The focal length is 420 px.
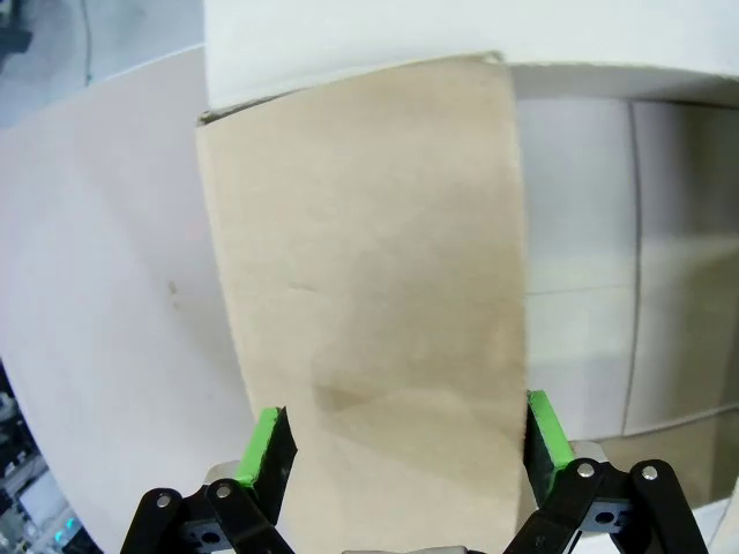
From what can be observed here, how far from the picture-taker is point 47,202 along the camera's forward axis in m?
0.294

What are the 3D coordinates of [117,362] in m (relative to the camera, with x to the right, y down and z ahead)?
(-0.227, 0.072, 0.326)

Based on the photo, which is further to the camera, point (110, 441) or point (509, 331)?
point (110, 441)

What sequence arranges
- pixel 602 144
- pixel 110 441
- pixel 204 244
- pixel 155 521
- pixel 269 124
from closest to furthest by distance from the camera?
pixel 155 521 < pixel 269 124 < pixel 602 144 < pixel 204 244 < pixel 110 441

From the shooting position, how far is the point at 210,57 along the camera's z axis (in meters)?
0.155

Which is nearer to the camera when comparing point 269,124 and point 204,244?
point 269,124

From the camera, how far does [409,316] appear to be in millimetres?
129

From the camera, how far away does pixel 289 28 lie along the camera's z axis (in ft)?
0.487

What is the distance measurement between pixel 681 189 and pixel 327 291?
24.4cm

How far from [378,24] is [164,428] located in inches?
14.22

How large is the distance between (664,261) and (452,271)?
0.212 m

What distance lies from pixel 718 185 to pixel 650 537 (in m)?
0.266

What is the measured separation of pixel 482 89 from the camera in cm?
9.9

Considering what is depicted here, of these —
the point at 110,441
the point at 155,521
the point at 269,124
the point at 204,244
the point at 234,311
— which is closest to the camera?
the point at 155,521

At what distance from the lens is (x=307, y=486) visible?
0.185 meters

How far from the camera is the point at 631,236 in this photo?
0.236 metres

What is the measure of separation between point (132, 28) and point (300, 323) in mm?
1505

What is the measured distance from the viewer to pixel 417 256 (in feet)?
0.405

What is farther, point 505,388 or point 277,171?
point 277,171

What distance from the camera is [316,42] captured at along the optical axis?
0.486 ft

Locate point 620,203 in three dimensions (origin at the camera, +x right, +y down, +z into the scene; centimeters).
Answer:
(16.1, -5.1, 23.2)

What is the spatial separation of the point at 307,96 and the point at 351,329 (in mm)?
80

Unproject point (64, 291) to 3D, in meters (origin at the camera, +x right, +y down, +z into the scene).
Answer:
(-0.283, 0.008, 0.316)
